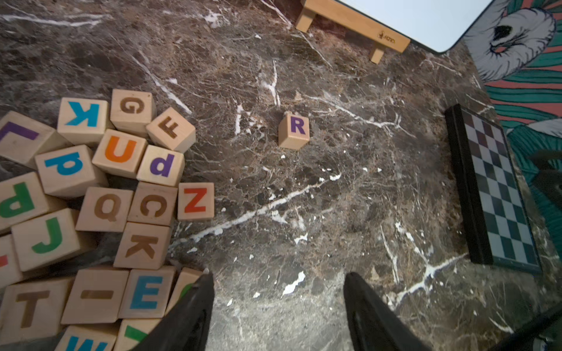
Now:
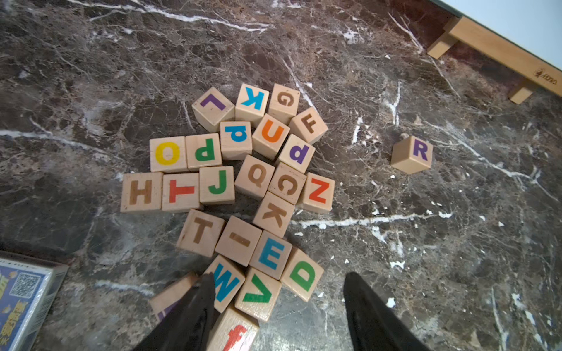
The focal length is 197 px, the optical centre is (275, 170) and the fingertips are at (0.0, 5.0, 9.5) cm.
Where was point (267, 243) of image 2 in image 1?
[139, 283]
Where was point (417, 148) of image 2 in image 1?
[294, 125]
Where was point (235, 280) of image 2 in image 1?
[100, 345]
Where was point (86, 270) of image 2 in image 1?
out of view
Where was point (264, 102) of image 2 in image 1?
[102, 116]
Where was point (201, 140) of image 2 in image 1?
[6, 188]
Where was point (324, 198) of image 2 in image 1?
[203, 205]
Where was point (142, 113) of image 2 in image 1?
out of view
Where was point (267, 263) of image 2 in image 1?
[143, 306]
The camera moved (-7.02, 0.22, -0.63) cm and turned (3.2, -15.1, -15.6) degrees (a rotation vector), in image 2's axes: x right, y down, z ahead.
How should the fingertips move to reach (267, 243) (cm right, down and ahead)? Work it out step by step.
In image 1: (139, 283)
Lens distortion: small
Corrected for the turn = (139, 283) rotated by (-3.2, 15.1, 15.6) degrees = (180, 250)
Disparity in x = 180 − 267 = -87 px
Pixels from centre = 180 − 275 = -95 px
Depth = (focal length × move right − pixels from centre × move ahead) / disparity = (197 × (-7.02) − (-95) × (-0.63)) / (-87) = (-1382.94 − 59.85) / (-87) = -1442.79 / (-87) = 16.6 cm
Right of the camera ≈ -0.7 cm
Down from the camera ≈ 5.8 cm
Offset = (right, down, depth) − fingertips = (-0.7, 5.8, 16.6) − (0.0, 5.0, 9.5) = (-0.7, 0.8, 7.1) cm
Between the fingers? no
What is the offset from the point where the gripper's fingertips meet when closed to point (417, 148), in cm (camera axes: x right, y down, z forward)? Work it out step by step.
In image 1: (294, 125)
Lens distortion: small
Corrected for the turn = (294, 125) rotated by (-3.2, 15.1, 15.6) degrees = (359, 148)
Disparity in x = 359 − 417 = -58 px
Pixels from centre = 359 − 275 = 84 px
Depth = (focal length × move right − pixels from centre × move ahead) / disparity = (197 × (-7.02) − 84 × (-0.63)) / (-58) = (-1382.94 − (-52.92)) / (-58) = -1330.02 / (-58) = 22.9 cm
Right of the camera ≈ 16.5 cm
Down from the camera ≈ -2.4 cm
Offset = (right, down, depth) − fingertips = (16.5, -2.4, 22.9) − (0.0, 5.0, 9.5) = (16.5, -7.4, 13.4) cm
Between the fingers? no
